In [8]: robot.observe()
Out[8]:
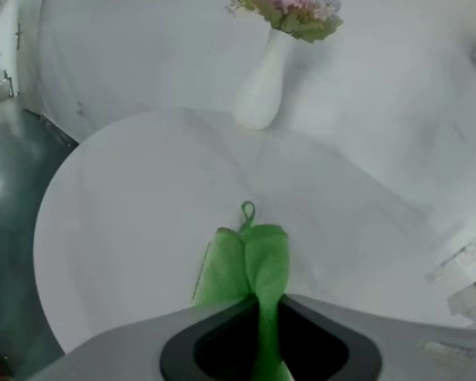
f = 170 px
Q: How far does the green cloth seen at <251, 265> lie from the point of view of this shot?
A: 0.104 metres
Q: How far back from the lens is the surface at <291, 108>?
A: 0.495 metres
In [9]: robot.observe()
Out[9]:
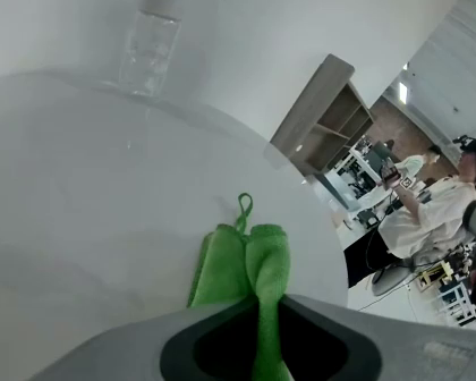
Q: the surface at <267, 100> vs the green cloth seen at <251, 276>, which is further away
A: the surface at <267, 100>
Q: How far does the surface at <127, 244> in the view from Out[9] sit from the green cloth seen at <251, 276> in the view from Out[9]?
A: 0.086 metres
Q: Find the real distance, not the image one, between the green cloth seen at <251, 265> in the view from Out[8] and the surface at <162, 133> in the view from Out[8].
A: 0.228 metres
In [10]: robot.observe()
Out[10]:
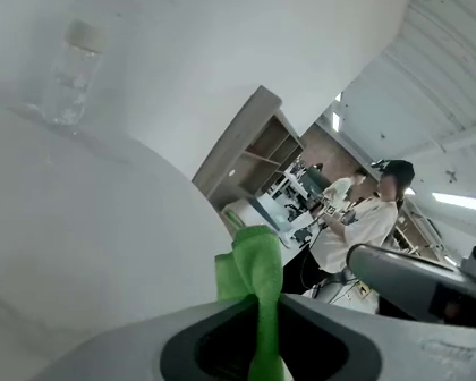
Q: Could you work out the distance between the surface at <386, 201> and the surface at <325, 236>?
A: 0.449 metres
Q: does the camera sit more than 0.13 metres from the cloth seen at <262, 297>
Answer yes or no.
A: no
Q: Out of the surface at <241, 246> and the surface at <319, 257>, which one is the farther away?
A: the surface at <319, 257>
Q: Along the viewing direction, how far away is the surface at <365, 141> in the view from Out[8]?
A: 0.436 metres
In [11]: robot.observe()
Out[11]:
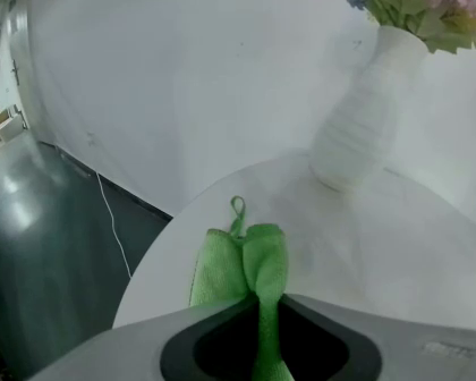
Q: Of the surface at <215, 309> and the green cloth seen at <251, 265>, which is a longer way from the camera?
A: the green cloth seen at <251, 265>
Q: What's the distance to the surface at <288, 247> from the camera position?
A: 0.138 metres
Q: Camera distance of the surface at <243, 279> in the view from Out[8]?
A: 0.104 metres
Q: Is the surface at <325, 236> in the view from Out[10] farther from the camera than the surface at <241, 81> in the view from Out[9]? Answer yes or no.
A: yes
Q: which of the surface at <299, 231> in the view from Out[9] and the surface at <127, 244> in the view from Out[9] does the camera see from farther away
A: the surface at <299, 231> in the view from Out[9]
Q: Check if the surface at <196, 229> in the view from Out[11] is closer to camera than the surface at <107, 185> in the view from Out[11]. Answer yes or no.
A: yes
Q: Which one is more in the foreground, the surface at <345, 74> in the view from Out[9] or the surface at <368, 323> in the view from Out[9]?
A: the surface at <368, 323> in the view from Out[9]
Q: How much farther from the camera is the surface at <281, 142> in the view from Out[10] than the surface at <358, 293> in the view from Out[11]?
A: 0.850 metres
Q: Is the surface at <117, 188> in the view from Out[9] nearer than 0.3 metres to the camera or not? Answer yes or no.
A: yes
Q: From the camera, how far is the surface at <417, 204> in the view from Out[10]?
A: 2.844 metres
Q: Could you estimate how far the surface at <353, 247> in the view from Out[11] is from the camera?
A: 0.142 metres
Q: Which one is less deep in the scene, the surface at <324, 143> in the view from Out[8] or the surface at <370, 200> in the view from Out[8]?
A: the surface at <370, 200> in the view from Out[8]
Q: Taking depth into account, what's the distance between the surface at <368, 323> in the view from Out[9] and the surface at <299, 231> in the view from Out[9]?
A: 0.137 metres
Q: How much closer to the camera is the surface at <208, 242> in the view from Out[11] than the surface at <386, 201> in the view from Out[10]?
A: 0.697 metres
